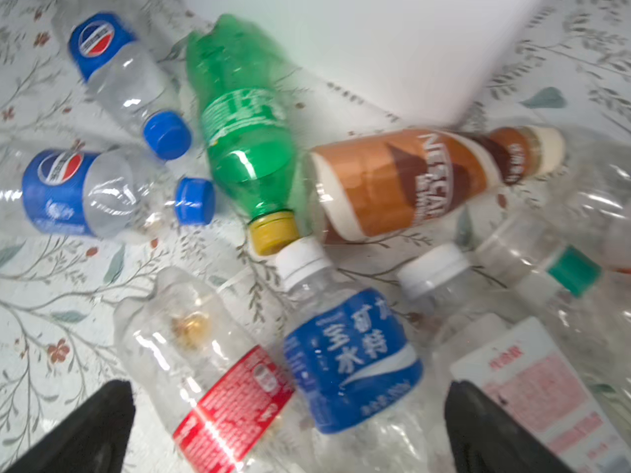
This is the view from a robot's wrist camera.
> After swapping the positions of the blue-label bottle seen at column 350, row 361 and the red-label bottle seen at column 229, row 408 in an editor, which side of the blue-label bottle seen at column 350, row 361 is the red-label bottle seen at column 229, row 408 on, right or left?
right
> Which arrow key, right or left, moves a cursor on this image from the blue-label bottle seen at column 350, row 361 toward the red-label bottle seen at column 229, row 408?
left
